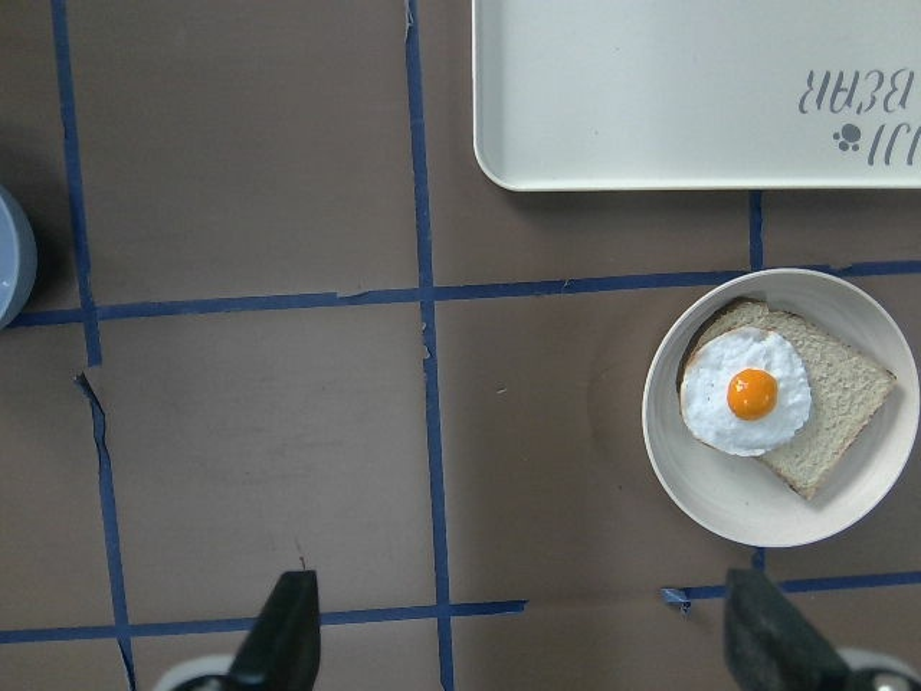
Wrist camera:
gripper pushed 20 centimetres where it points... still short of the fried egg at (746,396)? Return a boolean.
true
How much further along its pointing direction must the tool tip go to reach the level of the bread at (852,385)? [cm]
31.6 centimetres
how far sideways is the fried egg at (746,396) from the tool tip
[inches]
right 7.0 inches
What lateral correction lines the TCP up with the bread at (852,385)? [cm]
right 26.0 centimetres
